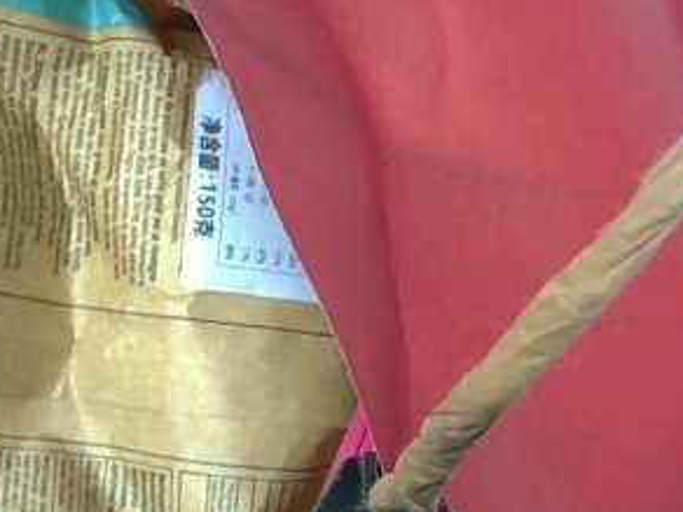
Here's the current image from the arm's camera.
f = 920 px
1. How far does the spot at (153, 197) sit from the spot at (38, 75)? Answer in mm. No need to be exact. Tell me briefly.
Somewhere around 42 mm.
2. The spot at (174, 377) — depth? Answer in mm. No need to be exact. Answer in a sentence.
That's 238 mm.
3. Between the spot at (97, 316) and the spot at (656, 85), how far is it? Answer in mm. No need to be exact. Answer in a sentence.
It's about 161 mm.
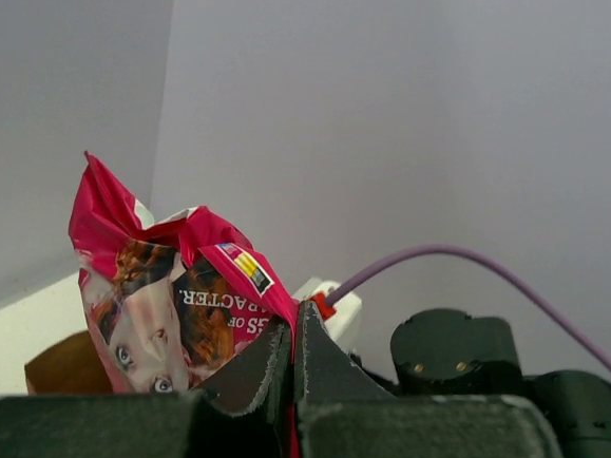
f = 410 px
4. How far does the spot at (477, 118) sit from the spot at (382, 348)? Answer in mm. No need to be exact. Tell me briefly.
Somewhere around 428 mm.
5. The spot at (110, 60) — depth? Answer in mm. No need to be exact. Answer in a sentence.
That's 632 mm.
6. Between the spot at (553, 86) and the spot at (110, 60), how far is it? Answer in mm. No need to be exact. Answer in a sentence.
It's about 611 mm.
